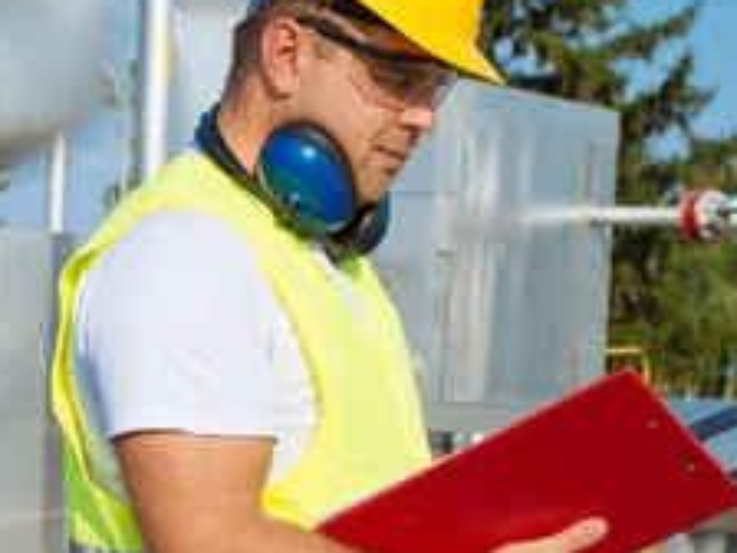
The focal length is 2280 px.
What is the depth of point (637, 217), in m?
6.953
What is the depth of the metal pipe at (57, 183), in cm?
780.5
